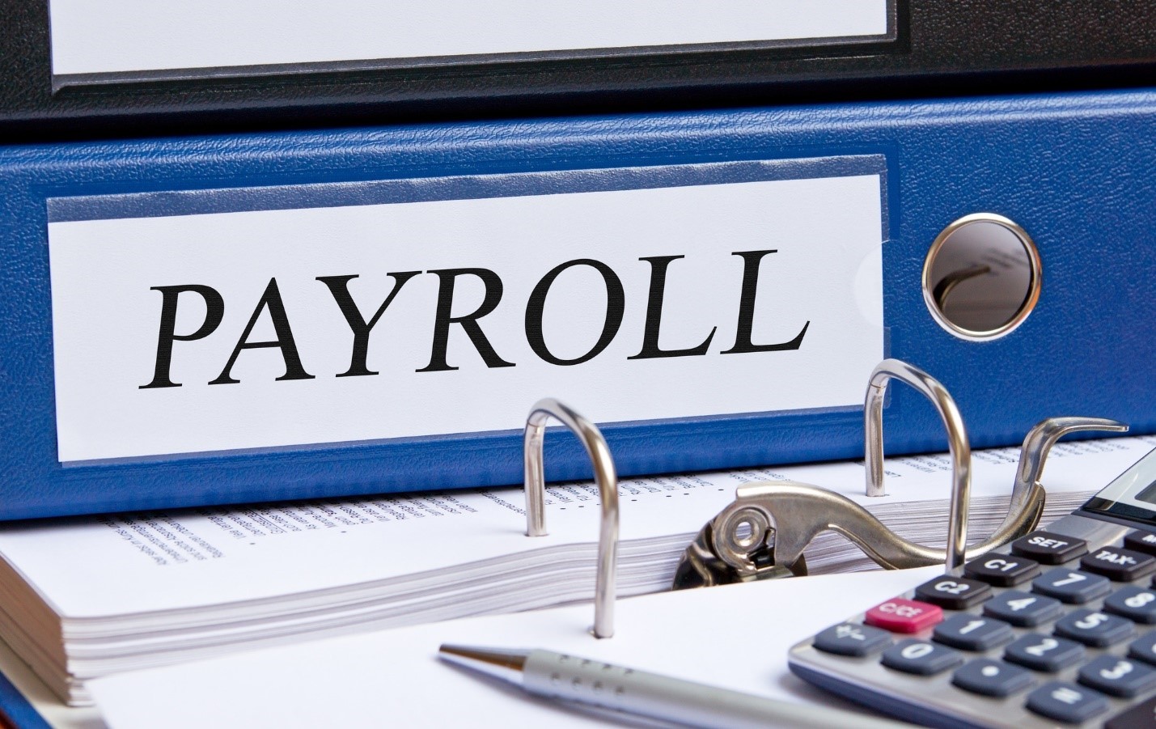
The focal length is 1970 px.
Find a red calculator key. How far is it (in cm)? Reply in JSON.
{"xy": [904, 616], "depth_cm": 35.1}
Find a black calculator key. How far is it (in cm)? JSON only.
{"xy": [992, 678], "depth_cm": 32.6}
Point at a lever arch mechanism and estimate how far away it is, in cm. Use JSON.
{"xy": [816, 508], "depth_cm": 40.5}
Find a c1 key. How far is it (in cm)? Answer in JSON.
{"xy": [1001, 570], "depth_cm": 36.6}
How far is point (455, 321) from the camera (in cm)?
43.4
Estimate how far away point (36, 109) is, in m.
0.418
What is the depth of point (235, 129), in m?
0.431
